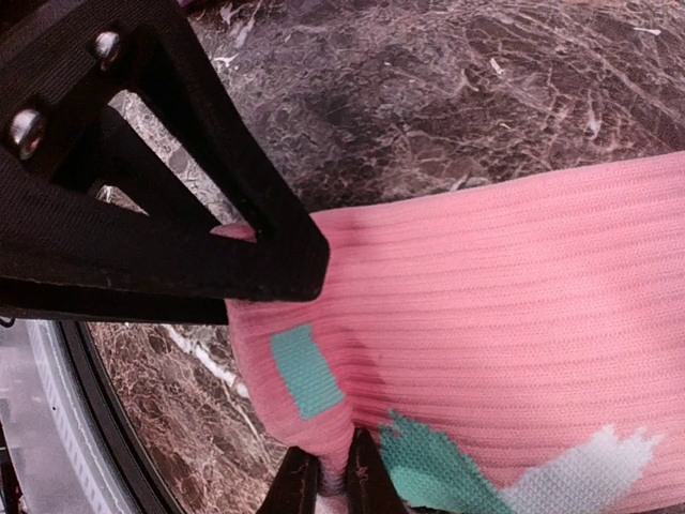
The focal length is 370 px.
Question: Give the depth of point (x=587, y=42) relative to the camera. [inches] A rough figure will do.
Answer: 3

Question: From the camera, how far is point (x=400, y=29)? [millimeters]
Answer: 104

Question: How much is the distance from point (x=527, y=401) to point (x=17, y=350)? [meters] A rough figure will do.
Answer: 0.47

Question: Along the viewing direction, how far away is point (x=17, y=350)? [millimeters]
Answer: 300

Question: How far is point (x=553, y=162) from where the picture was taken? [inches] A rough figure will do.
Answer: 3

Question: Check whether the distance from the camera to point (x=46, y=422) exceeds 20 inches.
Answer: No.

